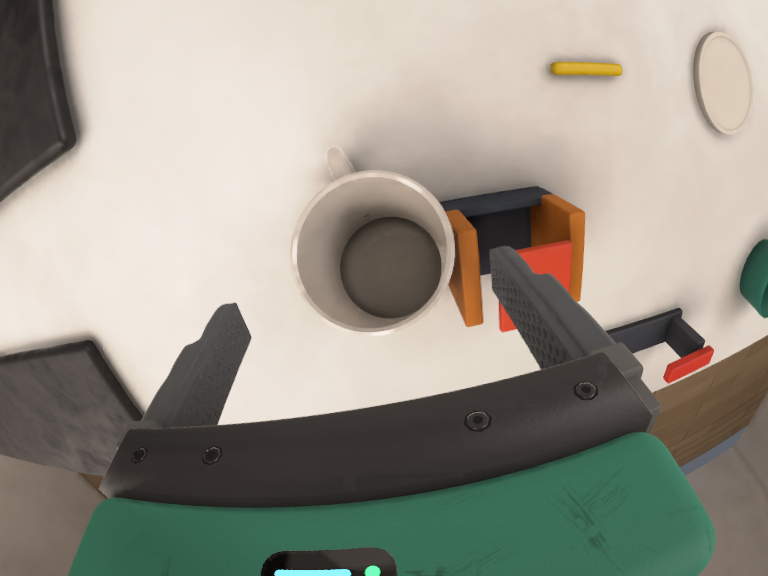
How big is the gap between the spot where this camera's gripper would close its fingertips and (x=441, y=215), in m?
0.07

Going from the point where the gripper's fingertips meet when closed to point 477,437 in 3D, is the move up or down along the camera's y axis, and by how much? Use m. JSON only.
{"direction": "down", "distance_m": 0.021}

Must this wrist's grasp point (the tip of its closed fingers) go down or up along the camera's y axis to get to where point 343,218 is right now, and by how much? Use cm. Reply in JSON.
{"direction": "up", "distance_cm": 5.1}

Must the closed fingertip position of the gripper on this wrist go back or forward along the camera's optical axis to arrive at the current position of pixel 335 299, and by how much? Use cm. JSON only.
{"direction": "forward", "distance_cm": 8.4}

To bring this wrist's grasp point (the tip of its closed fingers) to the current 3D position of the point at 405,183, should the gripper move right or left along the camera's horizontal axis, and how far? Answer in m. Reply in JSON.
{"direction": "right", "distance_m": 0.020}

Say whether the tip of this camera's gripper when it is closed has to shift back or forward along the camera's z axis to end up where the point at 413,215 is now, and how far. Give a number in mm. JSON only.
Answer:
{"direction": "forward", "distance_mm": 99}

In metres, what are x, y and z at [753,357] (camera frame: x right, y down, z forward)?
(2.677, 0.504, 1.587)

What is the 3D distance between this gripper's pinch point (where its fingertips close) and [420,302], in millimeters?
121

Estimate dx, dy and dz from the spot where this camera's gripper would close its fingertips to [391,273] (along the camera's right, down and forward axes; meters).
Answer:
(0.015, -0.014, 0.119)

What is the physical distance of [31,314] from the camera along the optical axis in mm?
301

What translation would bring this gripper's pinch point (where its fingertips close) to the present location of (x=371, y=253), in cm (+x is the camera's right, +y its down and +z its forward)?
(-0.1, -3.0, 12.2)

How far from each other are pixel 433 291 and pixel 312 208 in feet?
0.38

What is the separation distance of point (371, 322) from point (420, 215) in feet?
0.26

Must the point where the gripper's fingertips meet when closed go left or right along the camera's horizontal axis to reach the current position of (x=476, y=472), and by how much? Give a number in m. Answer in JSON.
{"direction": "right", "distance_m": 0.023}

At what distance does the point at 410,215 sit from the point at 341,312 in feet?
0.29

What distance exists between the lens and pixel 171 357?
33.6 centimetres

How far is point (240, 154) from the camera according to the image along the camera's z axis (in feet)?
0.81

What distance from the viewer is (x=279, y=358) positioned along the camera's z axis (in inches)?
13.39

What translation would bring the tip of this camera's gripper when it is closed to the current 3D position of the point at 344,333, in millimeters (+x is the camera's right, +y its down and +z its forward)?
(-28, 39, 177)

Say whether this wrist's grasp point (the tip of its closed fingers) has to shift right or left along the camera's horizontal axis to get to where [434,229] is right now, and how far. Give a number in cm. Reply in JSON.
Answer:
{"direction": "right", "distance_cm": 4.2}
